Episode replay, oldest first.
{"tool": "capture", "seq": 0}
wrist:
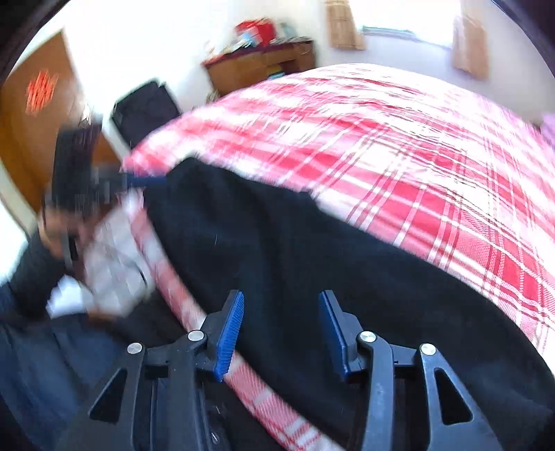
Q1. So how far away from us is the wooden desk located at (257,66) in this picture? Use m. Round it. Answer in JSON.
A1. {"value_m": 1.54}

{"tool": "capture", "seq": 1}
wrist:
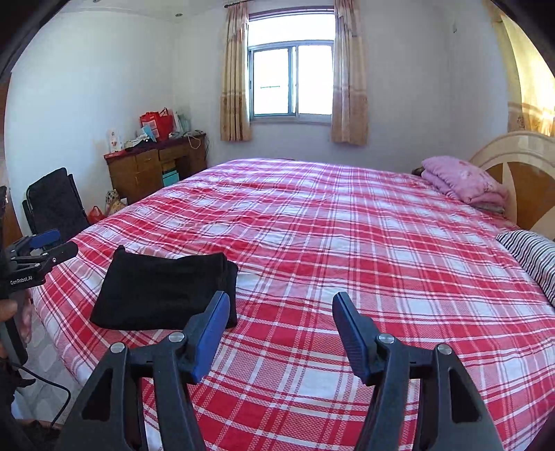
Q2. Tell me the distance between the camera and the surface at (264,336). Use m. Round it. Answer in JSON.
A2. {"value_m": 0.29}

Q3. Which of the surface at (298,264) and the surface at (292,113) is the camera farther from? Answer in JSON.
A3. {"value": "surface at (292,113)"}

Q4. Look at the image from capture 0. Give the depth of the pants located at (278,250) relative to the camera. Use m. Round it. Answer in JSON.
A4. {"value_m": 0.19}

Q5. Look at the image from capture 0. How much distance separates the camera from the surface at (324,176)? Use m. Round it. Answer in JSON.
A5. {"value_m": 0.24}

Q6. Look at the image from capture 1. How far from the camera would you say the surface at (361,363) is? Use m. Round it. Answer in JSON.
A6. {"value_m": 0.07}

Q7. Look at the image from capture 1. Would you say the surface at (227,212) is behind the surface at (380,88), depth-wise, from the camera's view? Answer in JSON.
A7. {"value": false}

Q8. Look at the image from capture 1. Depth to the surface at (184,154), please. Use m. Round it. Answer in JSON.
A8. {"value_m": 2.16}

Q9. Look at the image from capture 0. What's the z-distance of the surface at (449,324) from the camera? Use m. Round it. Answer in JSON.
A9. {"value_m": 0.11}

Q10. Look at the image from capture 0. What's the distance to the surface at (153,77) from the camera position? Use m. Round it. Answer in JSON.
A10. {"value_m": 1.35}

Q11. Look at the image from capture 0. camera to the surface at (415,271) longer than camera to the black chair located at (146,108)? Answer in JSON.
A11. {"value": false}

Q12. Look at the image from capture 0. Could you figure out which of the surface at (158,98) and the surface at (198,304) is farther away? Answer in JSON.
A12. {"value": "surface at (158,98)"}

